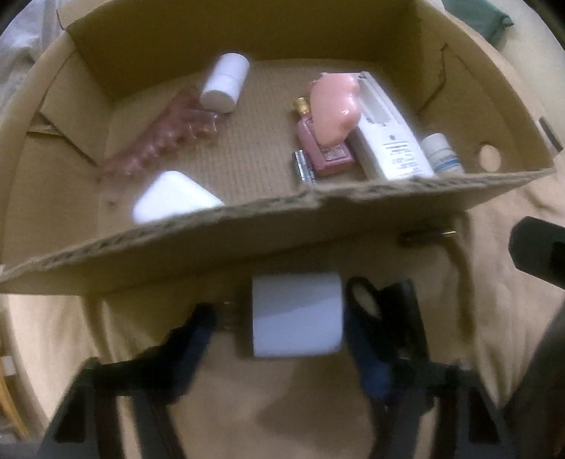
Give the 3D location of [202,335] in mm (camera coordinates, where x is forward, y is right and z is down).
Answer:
(89, -35, 46)

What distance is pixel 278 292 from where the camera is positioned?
0.332 feet

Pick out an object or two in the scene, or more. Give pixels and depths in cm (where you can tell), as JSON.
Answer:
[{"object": "pink toy", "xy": [335, 109], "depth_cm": 11.5}, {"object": "white plug adapter", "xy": [296, 314], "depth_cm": 9.7}, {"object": "white carton", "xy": [390, 140], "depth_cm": 13.2}, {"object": "white case", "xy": [171, 202], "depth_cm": 11.2}, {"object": "small pill bottle", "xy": [442, 156], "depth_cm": 13.4}, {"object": "open cardboard box", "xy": [265, 234]}]

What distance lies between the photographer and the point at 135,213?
0.111 meters

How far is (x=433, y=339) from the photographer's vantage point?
0.115 metres

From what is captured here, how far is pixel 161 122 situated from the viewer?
13.7cm

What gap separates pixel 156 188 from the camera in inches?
4.49

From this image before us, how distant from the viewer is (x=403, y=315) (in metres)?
0.111

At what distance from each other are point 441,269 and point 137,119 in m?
0.254

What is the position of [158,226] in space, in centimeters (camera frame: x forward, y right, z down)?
(3.1, -1.8, -0.1)

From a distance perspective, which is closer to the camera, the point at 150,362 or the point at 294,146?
the point at 150,362

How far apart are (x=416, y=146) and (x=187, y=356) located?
0.176 m

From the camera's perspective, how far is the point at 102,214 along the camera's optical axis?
126mm

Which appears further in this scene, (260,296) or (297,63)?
(297,63)

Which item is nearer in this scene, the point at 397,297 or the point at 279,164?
the point at 397,297

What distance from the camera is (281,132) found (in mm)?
148

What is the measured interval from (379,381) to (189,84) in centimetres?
23.0

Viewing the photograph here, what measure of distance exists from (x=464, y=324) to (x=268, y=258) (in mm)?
147
